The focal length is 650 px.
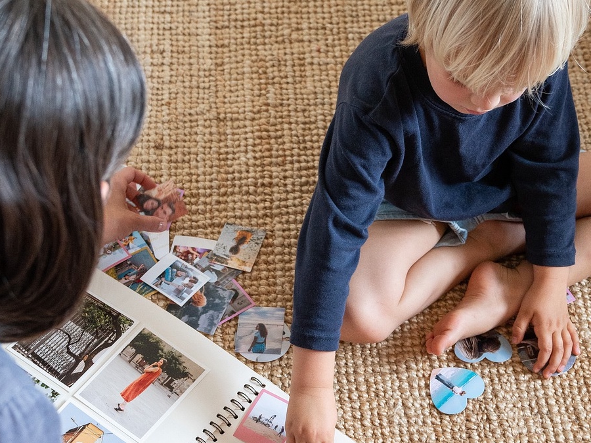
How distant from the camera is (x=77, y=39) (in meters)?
0.43

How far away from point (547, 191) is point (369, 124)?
0.29 m

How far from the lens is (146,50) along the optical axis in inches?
46.7

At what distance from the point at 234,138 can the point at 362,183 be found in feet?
1.24

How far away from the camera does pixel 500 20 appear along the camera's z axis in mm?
604

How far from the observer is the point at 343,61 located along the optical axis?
3.89 feet

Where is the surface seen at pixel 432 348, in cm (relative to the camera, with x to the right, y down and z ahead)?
(19, 17, 90)

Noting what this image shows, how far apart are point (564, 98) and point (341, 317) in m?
0.40

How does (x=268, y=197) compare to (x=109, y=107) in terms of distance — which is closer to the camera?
(x=109, y=107)

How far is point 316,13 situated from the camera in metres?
1.24

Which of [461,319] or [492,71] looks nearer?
[492,71]

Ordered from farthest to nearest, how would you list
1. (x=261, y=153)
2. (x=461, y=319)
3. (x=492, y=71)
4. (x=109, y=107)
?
(x=261, y=153) → (x=461, y=319) → (x=492, y=71) → (x=109, y=107)

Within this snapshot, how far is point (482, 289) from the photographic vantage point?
36.3 inches

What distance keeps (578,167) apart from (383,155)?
0.30m

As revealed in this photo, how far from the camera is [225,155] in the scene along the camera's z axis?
109 cm

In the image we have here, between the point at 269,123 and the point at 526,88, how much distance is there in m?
0.52

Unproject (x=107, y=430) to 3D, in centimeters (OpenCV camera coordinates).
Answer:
(-23, 25, 80)

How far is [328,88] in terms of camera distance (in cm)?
115

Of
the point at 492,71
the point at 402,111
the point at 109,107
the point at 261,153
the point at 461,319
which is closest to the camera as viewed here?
the point at 109,107

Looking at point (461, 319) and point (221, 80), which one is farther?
point (221, 80)

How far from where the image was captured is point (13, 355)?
0.84 metres

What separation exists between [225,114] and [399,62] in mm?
444

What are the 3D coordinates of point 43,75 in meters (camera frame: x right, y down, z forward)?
(-0.16, -0.09, 0.42)
